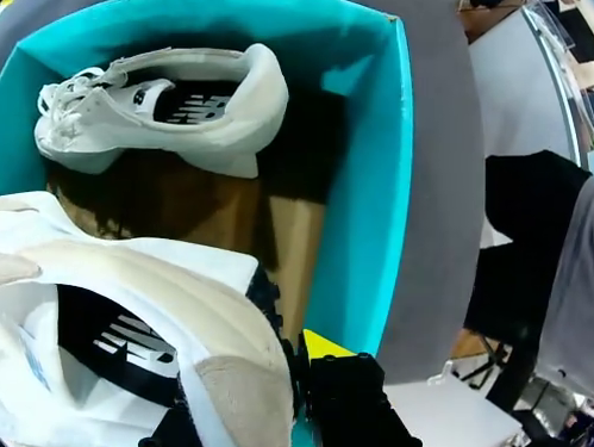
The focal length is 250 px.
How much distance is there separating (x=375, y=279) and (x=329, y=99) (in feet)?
0.66

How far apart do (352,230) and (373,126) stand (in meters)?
0.07

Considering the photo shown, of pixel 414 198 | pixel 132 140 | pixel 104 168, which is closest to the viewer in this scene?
pixel 132 140

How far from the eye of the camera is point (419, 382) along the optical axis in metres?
0.28

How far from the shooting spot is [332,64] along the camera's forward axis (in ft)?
0.61

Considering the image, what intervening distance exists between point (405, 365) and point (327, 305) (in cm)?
19.2

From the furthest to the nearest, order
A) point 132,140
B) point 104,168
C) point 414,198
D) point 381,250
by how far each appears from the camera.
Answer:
point 414,198
point 104,168
point 132,140
point 381,250

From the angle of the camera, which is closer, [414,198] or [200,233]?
[200,233]

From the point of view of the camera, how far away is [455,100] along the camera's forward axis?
0.29m

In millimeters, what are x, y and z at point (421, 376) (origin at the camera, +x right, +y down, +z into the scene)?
(183, 214, 280)

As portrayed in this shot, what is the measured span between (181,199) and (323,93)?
17.9 cm

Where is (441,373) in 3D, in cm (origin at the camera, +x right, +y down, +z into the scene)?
(22.3, 22.1, 28.5)

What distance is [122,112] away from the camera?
4.89 inches

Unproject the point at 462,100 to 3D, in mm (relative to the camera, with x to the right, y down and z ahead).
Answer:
(254, -188, 289)

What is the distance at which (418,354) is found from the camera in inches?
10.92

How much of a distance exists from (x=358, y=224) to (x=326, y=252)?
0.07 m

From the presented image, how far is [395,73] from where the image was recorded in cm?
12.4

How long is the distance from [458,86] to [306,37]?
0.940 ft

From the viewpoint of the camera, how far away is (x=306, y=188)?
24.8 cm

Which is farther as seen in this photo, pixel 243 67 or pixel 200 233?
pixel 200 233

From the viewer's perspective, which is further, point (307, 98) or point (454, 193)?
point (454, 193)

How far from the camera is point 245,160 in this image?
20.3 cm

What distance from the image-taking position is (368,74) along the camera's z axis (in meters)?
0.17
